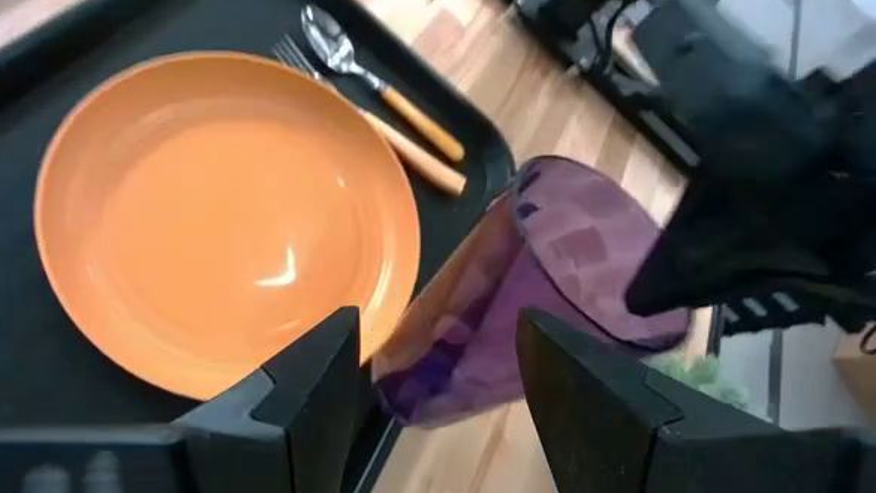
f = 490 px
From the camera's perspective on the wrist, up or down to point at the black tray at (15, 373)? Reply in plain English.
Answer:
The gripper, to aim squarely at the black tray at (15, 373), must move in the image down.
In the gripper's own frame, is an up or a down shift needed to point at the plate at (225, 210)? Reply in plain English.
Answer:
In gripper coordinates, the vertical direction toward the plate at (225, 210) is down.
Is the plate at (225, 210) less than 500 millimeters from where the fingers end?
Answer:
Yes
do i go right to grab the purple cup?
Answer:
Yes
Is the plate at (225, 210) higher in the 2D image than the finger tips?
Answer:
Yes.
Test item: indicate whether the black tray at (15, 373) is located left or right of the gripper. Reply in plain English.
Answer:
Measured against the claw, the black tray at (15, 373) lies left.
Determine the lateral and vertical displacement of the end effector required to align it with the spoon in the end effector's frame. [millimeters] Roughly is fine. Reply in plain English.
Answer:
The lateral and vertical move bringing the gripper in line with the spoon is 75 millimeters left and 81 millimeters up.
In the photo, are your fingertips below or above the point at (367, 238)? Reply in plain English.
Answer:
The fingertips appear below the point at (367, 238) in the photo.
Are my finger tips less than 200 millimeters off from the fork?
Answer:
No
